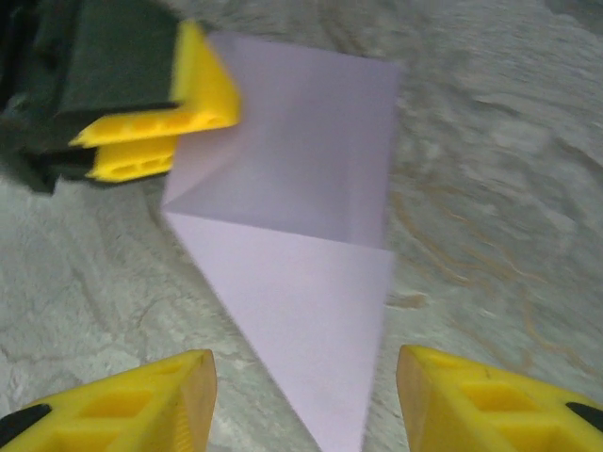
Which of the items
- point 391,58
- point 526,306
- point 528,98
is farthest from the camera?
point 391,58

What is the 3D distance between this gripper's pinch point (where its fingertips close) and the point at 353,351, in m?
0.068

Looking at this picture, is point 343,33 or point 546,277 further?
point 343,33

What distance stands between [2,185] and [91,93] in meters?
0.189

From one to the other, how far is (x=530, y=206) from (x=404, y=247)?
5.6 cm

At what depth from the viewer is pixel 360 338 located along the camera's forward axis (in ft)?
0.513

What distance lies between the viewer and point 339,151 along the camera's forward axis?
0.182 meters

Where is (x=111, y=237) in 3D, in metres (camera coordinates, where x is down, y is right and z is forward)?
(0.007, -0.110, 0.210)

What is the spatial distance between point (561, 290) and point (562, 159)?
57 mm

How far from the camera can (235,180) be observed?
0.560ft

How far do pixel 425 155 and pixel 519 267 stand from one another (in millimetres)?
64

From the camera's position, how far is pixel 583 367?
137 millimetres

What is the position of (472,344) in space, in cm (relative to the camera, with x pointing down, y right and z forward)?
(4.8, 6.9, 14.9)

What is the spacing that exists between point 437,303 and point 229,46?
6.40 inches

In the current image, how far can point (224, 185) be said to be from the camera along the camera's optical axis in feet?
0.559

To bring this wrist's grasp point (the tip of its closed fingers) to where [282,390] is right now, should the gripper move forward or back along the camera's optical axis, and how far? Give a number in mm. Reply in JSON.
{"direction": "forward", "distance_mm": 62}

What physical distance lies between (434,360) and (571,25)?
18.2cm

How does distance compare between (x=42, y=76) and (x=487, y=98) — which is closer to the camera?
(x=42, y=76)

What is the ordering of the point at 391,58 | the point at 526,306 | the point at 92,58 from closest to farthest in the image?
the point at 92,58
the point at 526,306
the point at 391,58

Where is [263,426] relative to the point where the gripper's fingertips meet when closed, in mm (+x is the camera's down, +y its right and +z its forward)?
(53, -19, 68)

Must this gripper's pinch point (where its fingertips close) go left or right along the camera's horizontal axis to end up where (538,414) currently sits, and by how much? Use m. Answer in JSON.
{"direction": "right", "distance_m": 0.038}

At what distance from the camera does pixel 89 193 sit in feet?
0.733

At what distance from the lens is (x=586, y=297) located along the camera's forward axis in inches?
5.61

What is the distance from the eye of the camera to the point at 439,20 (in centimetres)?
19.1

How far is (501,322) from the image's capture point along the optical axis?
0.148 meters

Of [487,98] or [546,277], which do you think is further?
[487,98]

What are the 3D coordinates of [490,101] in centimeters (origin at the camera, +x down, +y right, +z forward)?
(-5.9, 8.9, 17.3)
